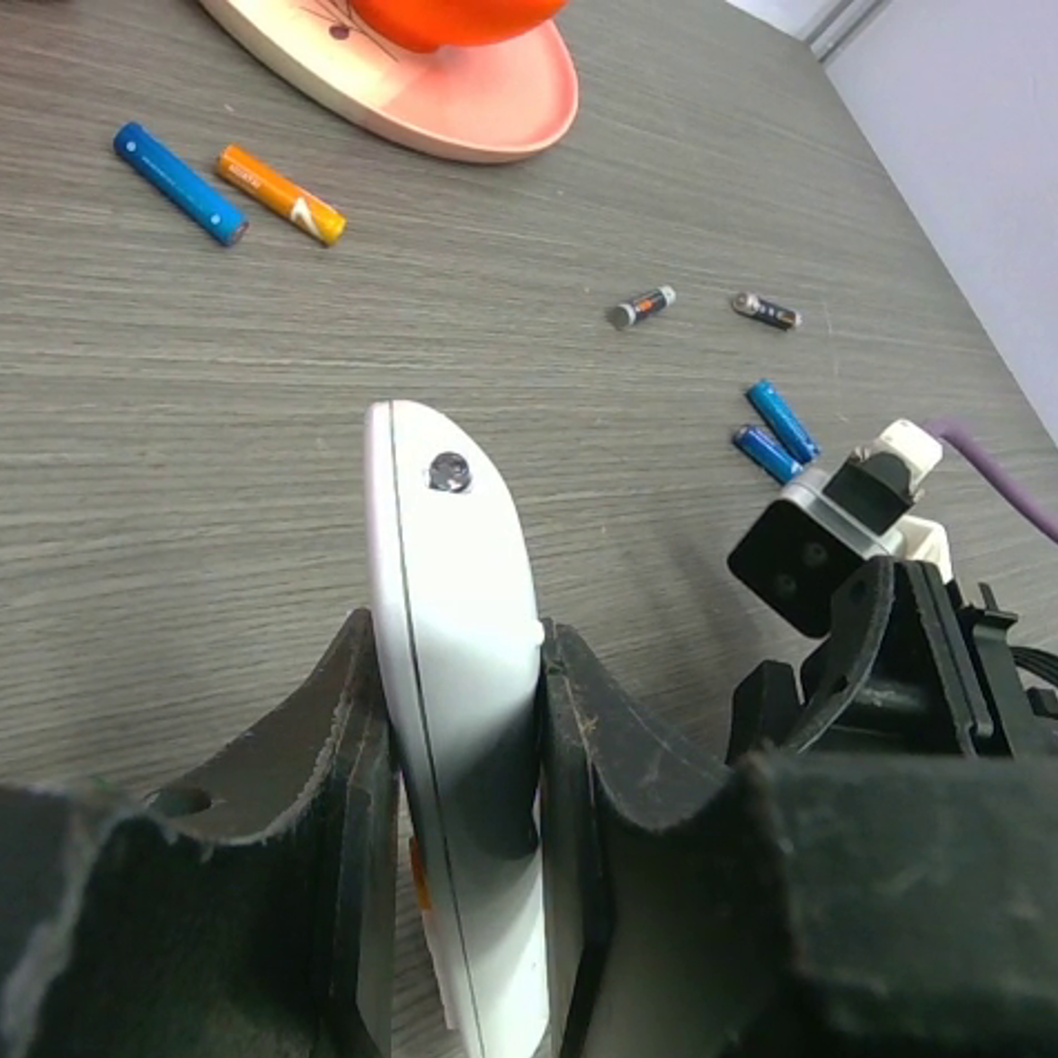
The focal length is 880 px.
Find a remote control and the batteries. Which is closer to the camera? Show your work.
Remote control: pixel (447, 536), depth ≈ 10.2 cm
Batteries: pixel (181, 183), depth ≈ 25.3 cm
Depths: 10.2 < 25.3
Closer to the camera: remote control
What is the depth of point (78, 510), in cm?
20.0
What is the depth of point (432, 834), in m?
0.113
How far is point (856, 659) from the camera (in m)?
0.201
